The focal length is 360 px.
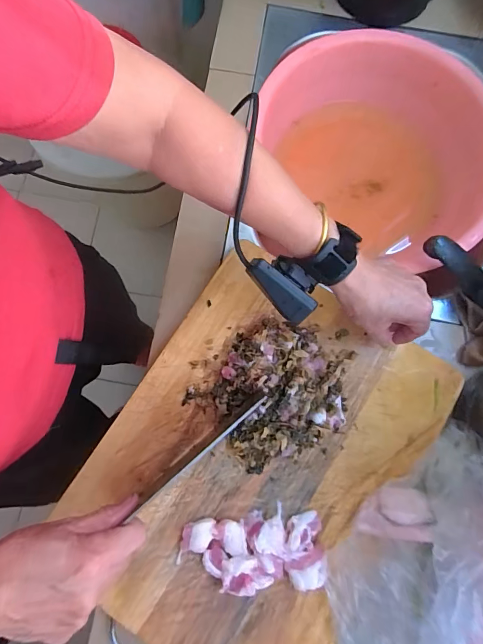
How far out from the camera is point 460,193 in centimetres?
54.1

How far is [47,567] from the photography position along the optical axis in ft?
0.887

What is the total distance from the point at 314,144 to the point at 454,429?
1.520 feet

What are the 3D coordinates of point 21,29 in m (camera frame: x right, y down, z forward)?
(-0.100, -0.133, 0.147)

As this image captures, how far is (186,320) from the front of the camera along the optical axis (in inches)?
16.18

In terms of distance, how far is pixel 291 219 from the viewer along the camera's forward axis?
284mm

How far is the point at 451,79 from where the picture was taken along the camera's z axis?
19.52 inches

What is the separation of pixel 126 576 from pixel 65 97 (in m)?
0.424

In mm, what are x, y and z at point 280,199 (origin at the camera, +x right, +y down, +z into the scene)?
(31, -99, 280)

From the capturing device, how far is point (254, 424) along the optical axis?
39.5 centimetres

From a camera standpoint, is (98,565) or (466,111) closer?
(98,565)

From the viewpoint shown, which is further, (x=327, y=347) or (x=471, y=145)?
(x=471, y=145)

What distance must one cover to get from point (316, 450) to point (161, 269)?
3.064ft

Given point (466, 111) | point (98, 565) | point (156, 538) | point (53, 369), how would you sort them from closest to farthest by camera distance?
point (98, 565), point (53, 369), point (156, 538), point (466, 111)

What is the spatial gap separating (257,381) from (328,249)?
169 millimetres

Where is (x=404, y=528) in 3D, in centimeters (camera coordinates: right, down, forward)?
(16.0, 20.0, 38.5)

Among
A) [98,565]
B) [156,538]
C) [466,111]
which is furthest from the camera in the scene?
[466,111]

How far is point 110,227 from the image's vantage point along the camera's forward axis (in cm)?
116.0

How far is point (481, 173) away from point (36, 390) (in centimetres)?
63.4

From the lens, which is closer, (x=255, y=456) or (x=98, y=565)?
(x=98, y=565)

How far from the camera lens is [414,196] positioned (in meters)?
0.569

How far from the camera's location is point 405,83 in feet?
1.707

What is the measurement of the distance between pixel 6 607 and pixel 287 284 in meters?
0.309
